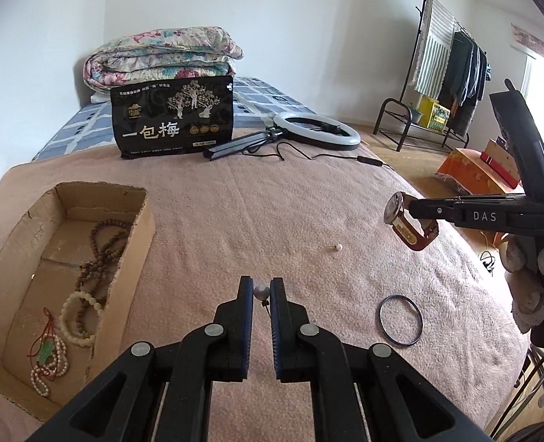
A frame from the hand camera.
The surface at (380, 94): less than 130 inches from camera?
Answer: yep
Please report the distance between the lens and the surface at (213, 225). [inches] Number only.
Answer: 11.9
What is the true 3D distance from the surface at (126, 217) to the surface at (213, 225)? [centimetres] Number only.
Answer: 11.7
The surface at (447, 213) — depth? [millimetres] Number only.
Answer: 163
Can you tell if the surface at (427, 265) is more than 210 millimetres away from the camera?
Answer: yep
